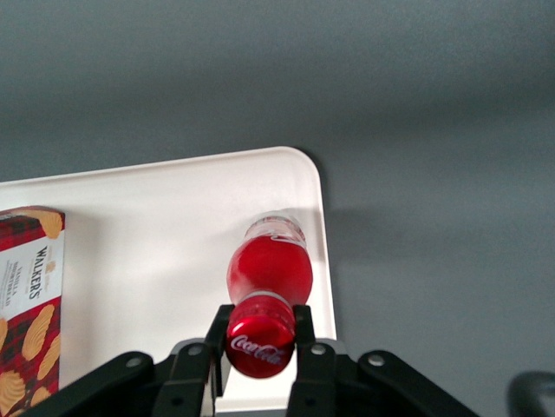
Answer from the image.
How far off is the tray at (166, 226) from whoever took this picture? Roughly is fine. Approximately 33 centimetres.
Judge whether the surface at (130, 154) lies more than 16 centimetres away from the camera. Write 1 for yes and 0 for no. 1
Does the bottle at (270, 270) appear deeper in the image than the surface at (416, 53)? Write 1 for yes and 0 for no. 0
